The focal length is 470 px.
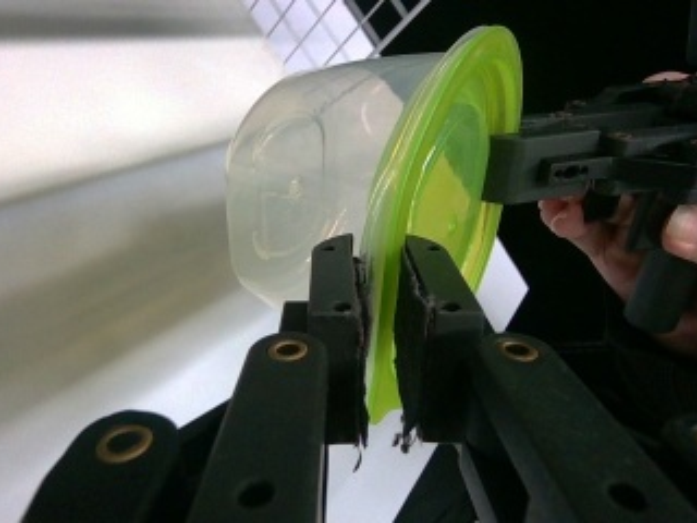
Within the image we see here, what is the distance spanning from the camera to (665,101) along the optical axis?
0.204 metres

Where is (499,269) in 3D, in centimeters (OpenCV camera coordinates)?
(15.8, 0.8, 50.2)

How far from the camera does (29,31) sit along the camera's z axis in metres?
0.236

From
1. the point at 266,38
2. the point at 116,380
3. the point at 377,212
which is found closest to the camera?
the point at 377,212

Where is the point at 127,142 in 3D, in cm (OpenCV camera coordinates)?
(-11.9, -6.4, 25.0)

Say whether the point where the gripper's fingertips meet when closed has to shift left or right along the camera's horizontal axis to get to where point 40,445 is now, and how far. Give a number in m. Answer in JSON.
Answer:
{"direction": "left", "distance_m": 0.128}

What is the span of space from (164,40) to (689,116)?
287 millimetres

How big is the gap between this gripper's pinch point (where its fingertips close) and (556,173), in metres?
0.095

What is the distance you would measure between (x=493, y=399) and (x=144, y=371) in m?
0.197

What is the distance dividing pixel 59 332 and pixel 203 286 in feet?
0.250

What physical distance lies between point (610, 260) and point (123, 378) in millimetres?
258

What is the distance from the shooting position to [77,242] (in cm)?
22.3

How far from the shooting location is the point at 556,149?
0.542 ft

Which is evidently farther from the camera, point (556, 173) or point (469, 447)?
point (556, 173)

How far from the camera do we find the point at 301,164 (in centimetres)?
15.3

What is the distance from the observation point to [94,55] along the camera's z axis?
25.7 centimetres

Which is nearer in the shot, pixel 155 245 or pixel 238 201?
pixel 238 201

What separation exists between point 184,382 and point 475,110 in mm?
181

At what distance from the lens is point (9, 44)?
22.6cm

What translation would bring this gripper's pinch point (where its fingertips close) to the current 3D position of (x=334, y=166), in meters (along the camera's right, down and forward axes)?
(-0.010, -0.037, 0.032)

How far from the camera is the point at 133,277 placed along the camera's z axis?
23.6 cm

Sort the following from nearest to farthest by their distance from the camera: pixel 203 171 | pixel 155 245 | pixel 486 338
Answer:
pixel 486 338 → pixel 155 245 → pixel 203 171

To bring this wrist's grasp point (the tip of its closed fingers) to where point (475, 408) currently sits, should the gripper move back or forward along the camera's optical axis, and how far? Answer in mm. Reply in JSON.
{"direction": "back", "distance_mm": 39}

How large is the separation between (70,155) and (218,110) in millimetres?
105

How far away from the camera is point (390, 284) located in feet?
0.354

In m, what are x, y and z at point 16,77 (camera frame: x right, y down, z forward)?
(-0.161, -0.089, 0.222)

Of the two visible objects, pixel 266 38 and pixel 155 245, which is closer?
pixel 155 245
